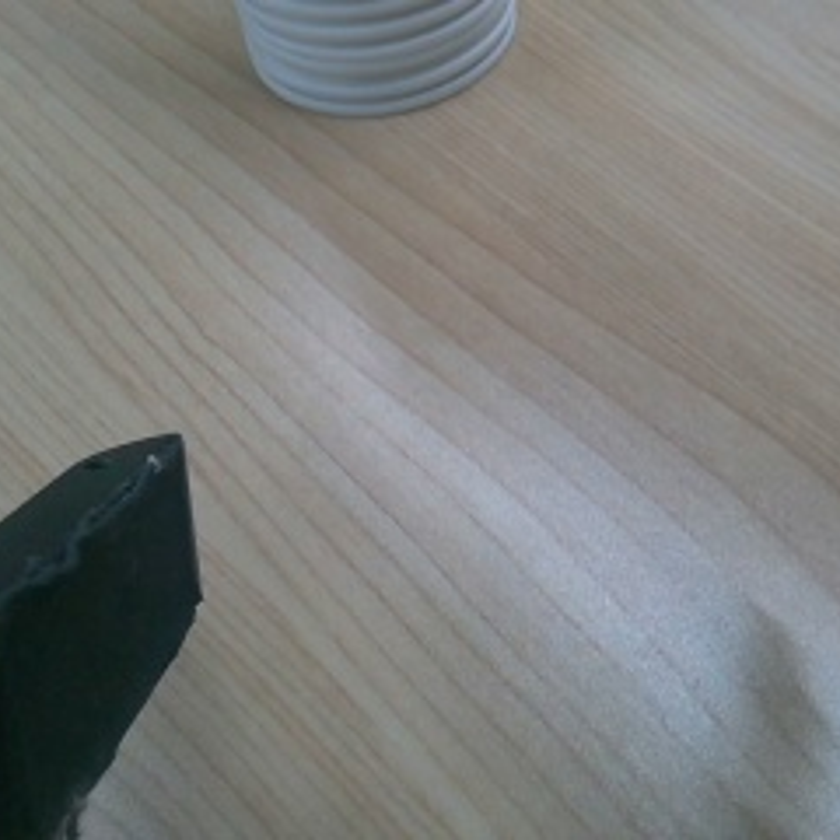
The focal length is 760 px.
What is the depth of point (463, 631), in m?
0.127
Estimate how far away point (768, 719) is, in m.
0.116
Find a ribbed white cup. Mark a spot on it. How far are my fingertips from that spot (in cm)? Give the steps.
Where the fingertips would meet: at (531, 463), depth ~ 11.2 cm
Ribbed white cup: at (351, 57), depth ~ 17.4 cm
Forward = object depth - fingertip depth = 17.4 - 11.2 = 6.2 cm
Right of the fingertips ~ -3.6 cm
Down from the fingertips ~ -8.9 cm
Straight-line distance = sqrt(forward**2 + right**2 + down**2) = sqrt(6.2**2 + (-3.6)**2 + (-8.9)**2) = 11.4 cm
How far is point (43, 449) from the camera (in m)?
0.150
